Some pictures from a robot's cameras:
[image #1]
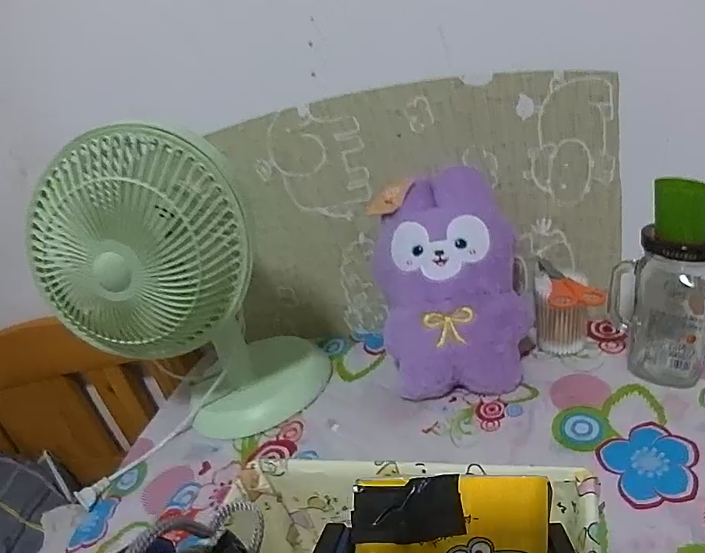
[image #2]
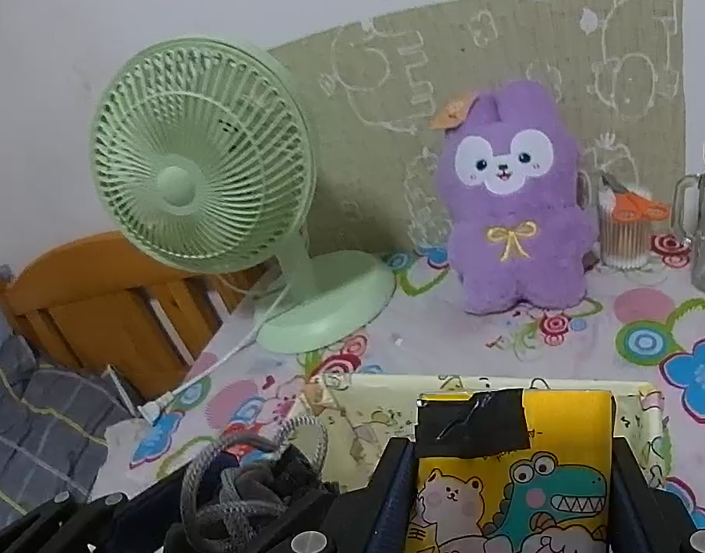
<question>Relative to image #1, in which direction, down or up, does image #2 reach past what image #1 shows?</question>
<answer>down</answer>
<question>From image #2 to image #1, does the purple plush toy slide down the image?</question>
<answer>yes</answer>
